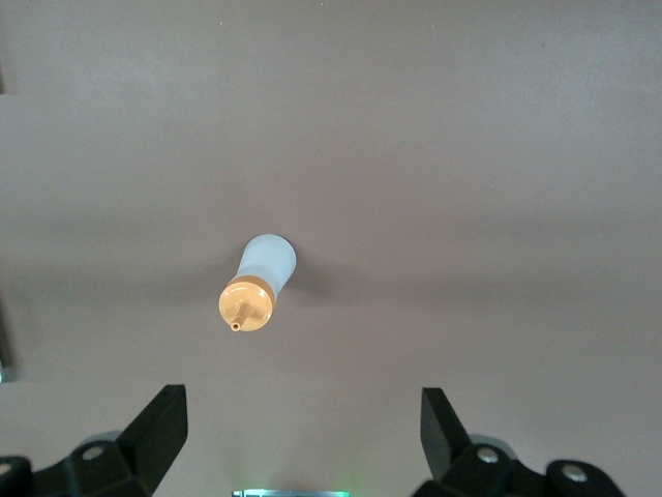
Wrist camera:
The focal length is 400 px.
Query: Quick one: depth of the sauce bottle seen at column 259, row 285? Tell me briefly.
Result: The sauce bottle seen at column 259, row 285 is at a depth of 39.0 centimetres.
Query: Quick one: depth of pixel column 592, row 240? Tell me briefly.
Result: Pixel column 592, row 240 is at a depth of 52.3 centimetres.
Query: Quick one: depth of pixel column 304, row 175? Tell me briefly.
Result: Pixel column 304, row 175 is at a depth of 50.6 centimetres.
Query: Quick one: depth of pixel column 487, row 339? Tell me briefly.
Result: Pixel column 487, row 339 is at a depth of 56.5 centimetres.
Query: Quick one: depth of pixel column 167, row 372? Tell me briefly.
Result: Pixel column 167, row 372 is at a depth of 59.1 centimetres.
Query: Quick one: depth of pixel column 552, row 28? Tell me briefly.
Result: Pixel column 552, row 28 is at a depth of 45.5 centimetres.
